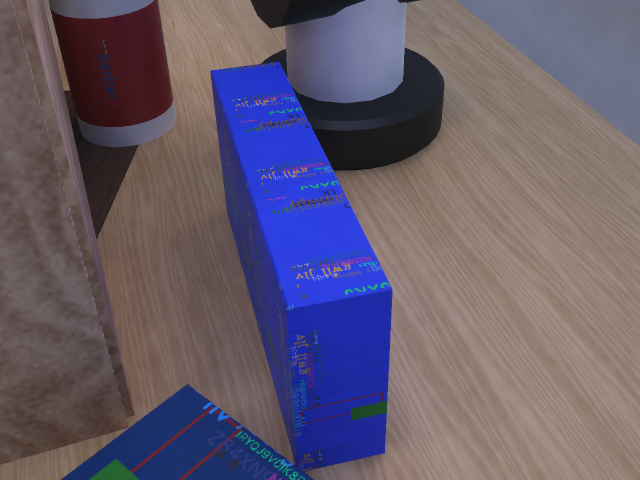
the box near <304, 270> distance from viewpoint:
26.3 centimetres
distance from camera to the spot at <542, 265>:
40.1 centimetres
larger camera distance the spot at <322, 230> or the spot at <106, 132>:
The spot at <106, 132>
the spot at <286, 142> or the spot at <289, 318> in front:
The spot at <289, 318>
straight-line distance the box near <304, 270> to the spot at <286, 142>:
8.7 centimetres
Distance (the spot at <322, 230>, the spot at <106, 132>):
27.1 centimetres
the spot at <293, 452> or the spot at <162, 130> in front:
The spot at <293, 452>
